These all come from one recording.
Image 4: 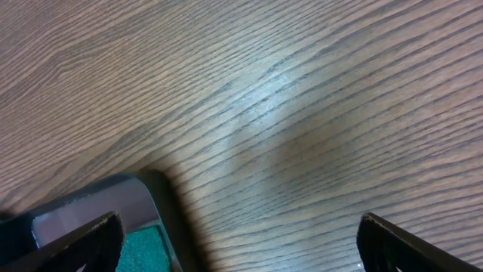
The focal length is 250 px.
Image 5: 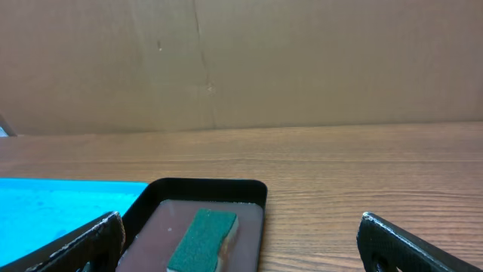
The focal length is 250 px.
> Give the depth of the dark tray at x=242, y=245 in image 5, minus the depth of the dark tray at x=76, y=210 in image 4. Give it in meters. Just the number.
0.056
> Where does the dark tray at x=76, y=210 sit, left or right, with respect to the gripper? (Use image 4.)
left
